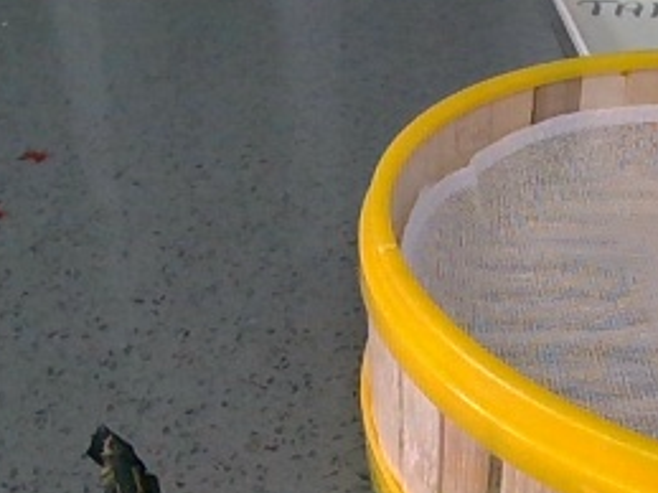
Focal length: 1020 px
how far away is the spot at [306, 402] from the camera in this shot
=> Somewhere near 0.279 m.
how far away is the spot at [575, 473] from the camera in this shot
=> Somewhere near 0.166 m.
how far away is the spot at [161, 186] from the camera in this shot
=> Somewhere near 0.402 m.
